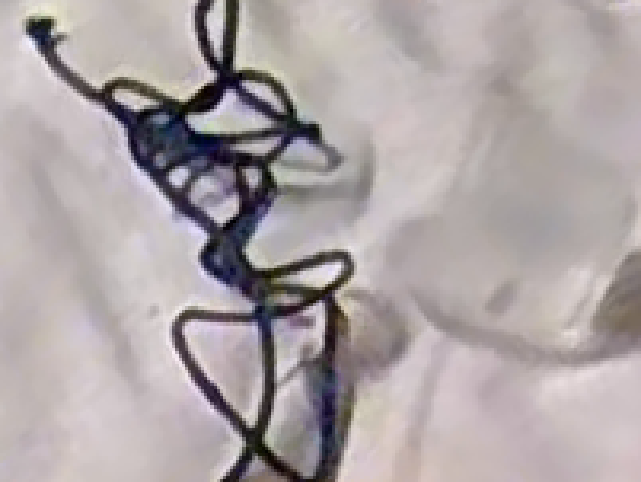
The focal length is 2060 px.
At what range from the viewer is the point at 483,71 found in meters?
0.639

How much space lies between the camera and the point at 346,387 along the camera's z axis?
52.7 cm

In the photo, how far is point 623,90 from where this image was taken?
0.638 meters

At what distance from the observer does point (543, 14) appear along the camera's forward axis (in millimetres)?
673

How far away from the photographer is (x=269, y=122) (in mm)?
622

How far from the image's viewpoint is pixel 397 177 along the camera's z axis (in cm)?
60.3

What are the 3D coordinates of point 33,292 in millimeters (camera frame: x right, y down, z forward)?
(-75, 13, 552)

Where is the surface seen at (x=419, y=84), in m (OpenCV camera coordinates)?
(0.031, -0.048, 0.637)

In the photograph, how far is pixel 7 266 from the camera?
22.04 inches

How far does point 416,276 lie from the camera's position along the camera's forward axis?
56.3 centimetres

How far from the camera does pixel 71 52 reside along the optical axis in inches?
25.61

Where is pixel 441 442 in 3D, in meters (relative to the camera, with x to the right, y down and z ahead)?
(0.031, 0.051, 0.522)
